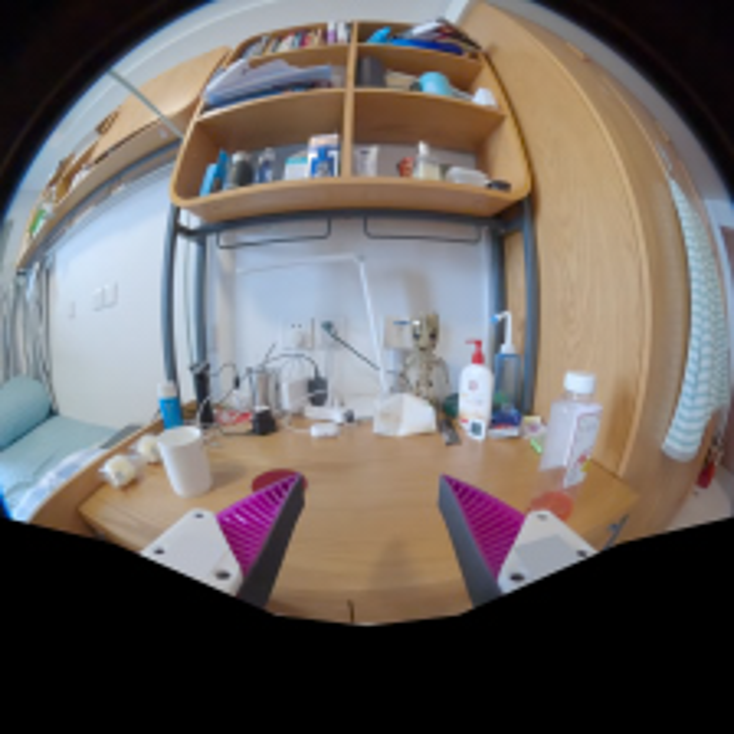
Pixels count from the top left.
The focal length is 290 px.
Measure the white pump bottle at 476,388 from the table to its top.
13.9 cm
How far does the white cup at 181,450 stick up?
8.7 cm
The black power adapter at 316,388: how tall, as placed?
9.3 cm
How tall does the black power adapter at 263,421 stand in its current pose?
4.8 cm
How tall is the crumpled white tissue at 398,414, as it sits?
7.6 cm
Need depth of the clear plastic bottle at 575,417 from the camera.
23.3 cm
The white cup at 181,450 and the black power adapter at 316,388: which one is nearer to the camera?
The white cup
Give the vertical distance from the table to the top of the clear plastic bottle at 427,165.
61.5 cm
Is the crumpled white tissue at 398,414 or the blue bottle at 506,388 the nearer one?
The crumpled white tissue
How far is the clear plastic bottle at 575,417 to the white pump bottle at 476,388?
32.6 cm
